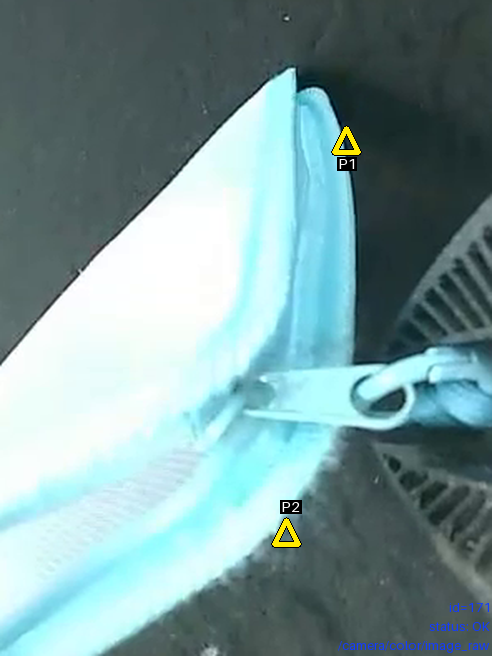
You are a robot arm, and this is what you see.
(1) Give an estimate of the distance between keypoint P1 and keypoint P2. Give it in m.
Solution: About 0.13 meters, straight-line.
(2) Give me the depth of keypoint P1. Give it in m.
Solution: About 0.24 meters from the camera.
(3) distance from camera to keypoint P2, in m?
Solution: Approximately 0.25 meters.
